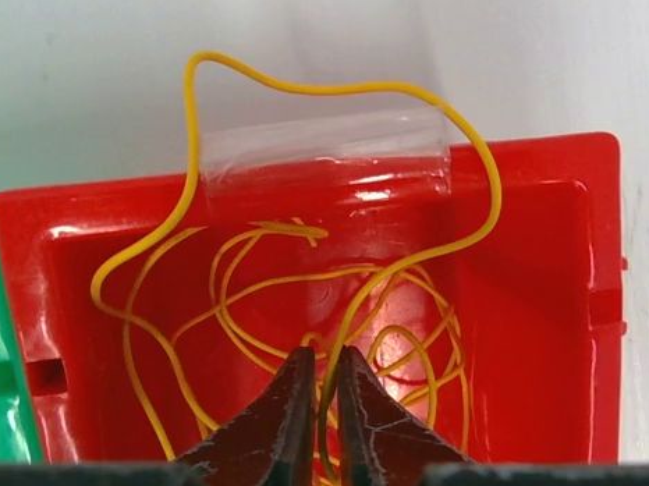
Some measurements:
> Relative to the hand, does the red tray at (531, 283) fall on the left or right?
Right.
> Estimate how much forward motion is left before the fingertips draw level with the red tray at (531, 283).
1.1 centimetres.
